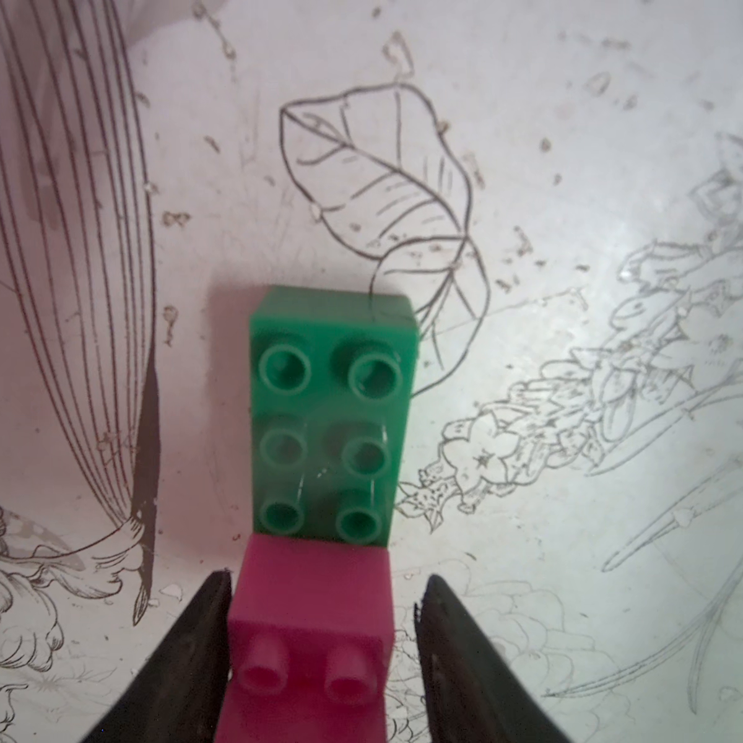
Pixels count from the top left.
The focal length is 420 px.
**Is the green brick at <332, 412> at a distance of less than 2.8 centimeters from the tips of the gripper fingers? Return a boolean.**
false

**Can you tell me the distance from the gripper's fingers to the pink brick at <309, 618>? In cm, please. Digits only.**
1.9

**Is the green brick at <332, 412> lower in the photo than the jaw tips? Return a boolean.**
false

